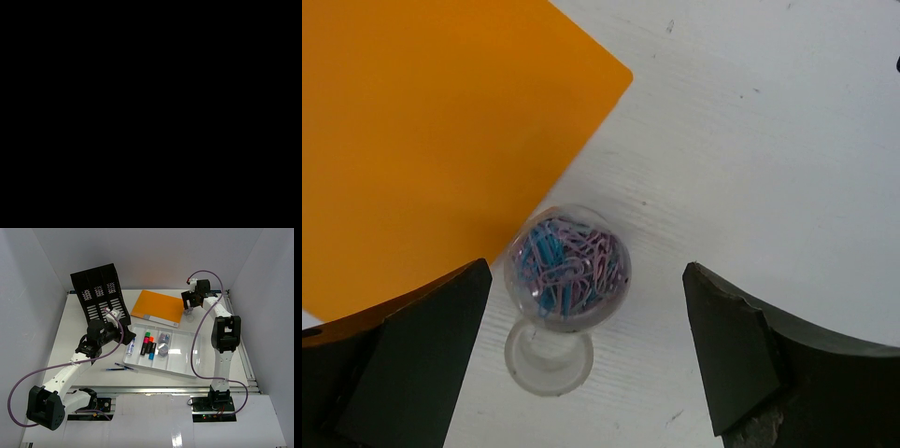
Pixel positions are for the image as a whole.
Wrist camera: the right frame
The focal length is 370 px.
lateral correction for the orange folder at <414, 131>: left
